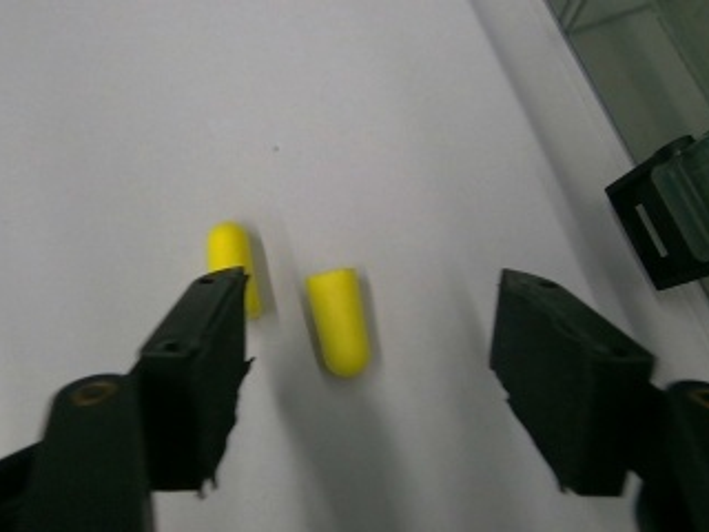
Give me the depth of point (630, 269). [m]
0.120 metres.
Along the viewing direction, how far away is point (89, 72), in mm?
140 millimetres.
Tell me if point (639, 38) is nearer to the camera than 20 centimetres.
Yes.
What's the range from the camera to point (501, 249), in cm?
12.3 centimetres.
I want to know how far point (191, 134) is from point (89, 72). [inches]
1.6 inches.
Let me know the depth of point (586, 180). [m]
0.126 metres.
